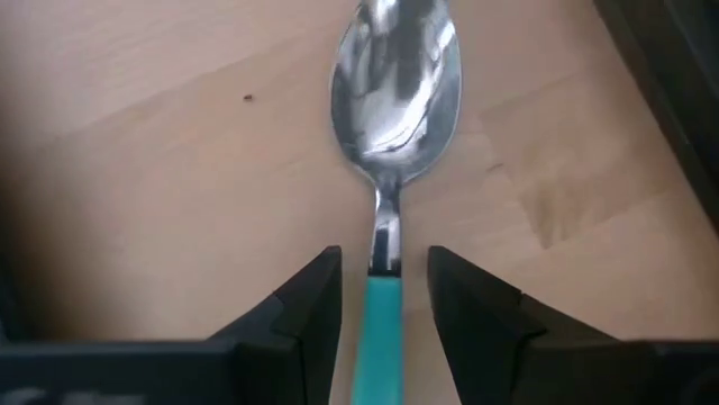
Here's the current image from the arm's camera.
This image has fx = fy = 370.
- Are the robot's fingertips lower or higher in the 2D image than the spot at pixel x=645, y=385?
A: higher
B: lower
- A
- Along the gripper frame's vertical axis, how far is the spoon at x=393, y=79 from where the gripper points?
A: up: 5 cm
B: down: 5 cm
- A
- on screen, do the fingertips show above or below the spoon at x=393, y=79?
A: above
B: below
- B
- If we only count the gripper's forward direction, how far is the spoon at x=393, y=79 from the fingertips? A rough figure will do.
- 2 cm
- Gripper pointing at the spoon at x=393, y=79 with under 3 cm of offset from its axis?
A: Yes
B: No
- B
